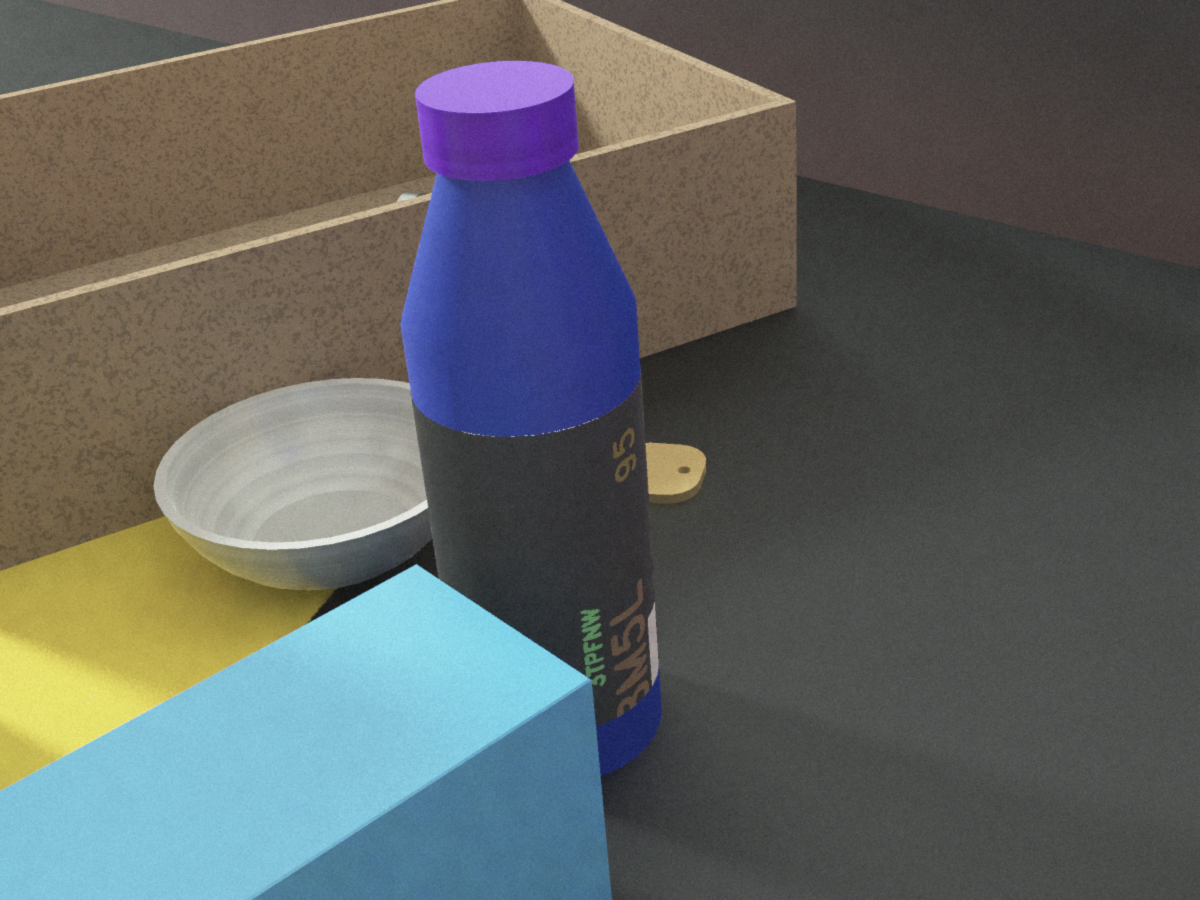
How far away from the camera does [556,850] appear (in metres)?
0.284

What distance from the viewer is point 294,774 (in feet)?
0.844

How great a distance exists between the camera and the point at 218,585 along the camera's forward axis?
1.396 feet

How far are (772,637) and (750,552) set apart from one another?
3.8 cm

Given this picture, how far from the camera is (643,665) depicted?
0.347 metres

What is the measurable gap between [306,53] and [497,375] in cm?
37.0

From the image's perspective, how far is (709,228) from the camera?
51.3 cm

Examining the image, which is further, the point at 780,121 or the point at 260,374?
the point at 780,121

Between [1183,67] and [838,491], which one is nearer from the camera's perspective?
[838,491]

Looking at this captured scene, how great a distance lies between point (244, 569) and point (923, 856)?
18.3 centimetres

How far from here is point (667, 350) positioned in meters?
0.526

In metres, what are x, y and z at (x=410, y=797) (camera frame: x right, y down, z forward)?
(-0.031, 0.057, 0.251)

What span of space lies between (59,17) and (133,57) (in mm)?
121

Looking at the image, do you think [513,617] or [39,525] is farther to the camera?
[39,525]

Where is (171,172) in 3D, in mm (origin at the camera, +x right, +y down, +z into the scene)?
(-171, -111, 615)

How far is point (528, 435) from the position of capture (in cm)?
30.3

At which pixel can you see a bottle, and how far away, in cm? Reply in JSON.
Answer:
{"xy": [533, 390], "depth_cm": 29.7}

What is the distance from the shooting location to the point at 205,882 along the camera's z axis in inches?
9.37
